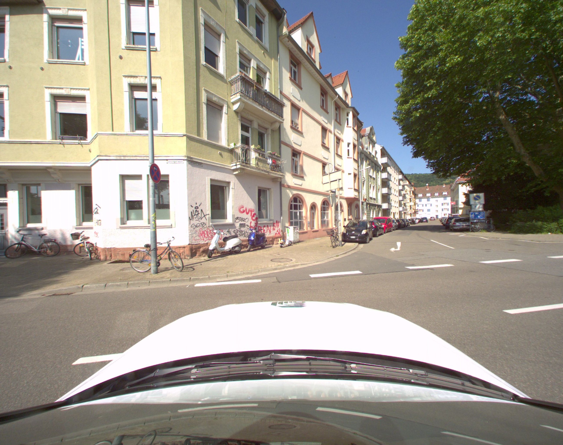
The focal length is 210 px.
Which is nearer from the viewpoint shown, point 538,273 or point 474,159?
point 538,273

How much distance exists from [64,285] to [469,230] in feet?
96.6

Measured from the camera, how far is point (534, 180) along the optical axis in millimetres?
18027

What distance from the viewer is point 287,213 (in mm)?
14416

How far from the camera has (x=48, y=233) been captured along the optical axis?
10.0 metres

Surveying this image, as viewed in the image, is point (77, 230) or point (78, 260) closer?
point (78, 260)

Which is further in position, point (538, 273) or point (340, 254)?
point (340, 254)

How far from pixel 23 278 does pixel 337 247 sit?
12.1 meters

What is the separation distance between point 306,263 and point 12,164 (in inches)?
517

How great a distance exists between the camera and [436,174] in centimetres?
2641

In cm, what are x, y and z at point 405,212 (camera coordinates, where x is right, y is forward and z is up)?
(3619, 6371, 269)

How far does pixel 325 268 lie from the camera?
6894 mm

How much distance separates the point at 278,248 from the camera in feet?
38.2

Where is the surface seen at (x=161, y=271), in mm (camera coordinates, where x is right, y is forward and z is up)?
(-3910, 6665, -1566)

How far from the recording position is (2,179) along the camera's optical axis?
9.74m

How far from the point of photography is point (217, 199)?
12.1m

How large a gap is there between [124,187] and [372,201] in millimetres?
31439

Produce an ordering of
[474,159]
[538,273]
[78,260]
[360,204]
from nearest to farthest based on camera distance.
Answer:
1. [538,273]
2. [78,260]
3. [474,159]
4. [360,204]

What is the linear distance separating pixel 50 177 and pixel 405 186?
75917mm

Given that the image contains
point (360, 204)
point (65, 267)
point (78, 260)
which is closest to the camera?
point (65, 267)

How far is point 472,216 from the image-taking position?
19.5m

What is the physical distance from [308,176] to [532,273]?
13.2m

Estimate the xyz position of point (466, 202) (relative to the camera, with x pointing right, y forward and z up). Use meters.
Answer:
(22.52, 26.24, 2.26)
